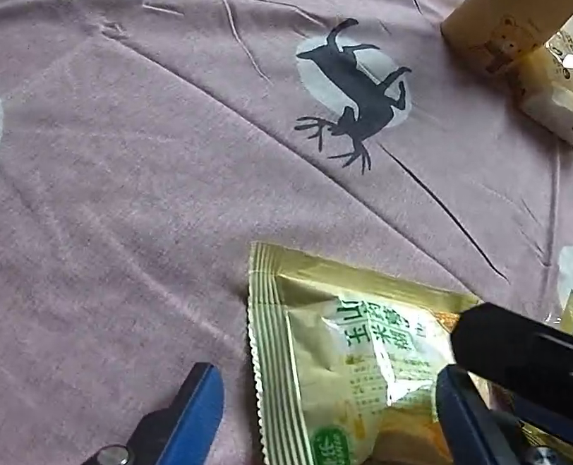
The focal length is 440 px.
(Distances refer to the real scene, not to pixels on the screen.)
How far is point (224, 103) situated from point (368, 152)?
6.8 cm

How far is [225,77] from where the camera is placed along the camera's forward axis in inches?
6.71

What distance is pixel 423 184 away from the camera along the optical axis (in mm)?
201

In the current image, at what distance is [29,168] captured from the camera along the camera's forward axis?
0.393 ft

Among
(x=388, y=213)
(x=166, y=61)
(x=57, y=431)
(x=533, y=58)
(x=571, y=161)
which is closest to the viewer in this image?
(x=57, y=431)

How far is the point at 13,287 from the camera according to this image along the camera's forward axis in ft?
0.34

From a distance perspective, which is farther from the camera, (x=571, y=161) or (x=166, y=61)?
(x=571, y=161)

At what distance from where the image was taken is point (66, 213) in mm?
120

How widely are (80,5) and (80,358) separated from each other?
0.14 meters

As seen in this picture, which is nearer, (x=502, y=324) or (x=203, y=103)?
(x=502, y=324)

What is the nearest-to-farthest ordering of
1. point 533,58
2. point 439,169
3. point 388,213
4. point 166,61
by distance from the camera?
1. point 166,61
2. point 388,213
3. point 439,169
4. point 533,58

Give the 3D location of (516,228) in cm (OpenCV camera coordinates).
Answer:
(13.1, -0.4, 22.4)

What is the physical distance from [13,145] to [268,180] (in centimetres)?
9.3

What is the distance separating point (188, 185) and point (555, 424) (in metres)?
0.13

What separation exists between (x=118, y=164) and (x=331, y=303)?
84 millimetres

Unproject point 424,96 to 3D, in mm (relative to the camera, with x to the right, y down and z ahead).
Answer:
(79, -81, 235)

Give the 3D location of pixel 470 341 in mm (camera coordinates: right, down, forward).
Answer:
(45, 27, 98)

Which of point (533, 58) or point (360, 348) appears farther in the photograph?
point (533, 58)

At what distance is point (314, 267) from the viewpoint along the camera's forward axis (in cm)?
14.7

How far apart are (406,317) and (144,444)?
9.4 cm

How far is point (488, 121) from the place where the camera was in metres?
0.26

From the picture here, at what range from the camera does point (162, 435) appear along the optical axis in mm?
84

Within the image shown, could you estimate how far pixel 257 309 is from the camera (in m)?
0.13
